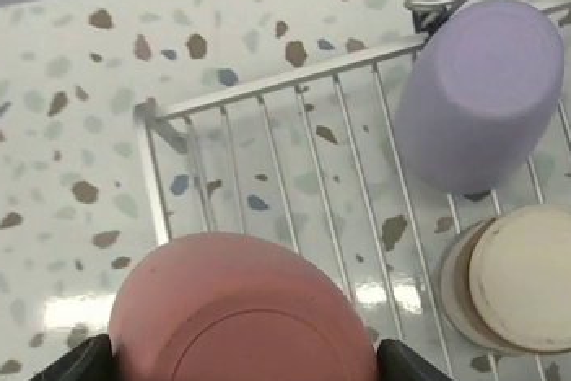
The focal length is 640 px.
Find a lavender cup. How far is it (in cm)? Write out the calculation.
Position in the image: (480, 95)
Endpoints: (416, 63), (545, 128)
Span in the image = sqrt((545 - 416)^2 + (128 - 63)^2) = 144 px
Actual span ≈ 6.4 cm
Distance from the camera = focal length * actual span / span in the image = 640 * 6.4 / 144 = 28.4 cm
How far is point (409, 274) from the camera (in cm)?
41.2
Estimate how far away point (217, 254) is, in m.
0.136
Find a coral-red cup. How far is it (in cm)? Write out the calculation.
Position in the image: (244, 375)
Endpoints: (117, 378), (378, 378)
Span in the image = 378 - 117 = 261 px
Actual span ≈ 5.4 cm
Distance from the camera = focal length * actual span / span in the image = 640 * 5.4 / 261 = 13.2 cm
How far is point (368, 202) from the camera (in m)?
0.418
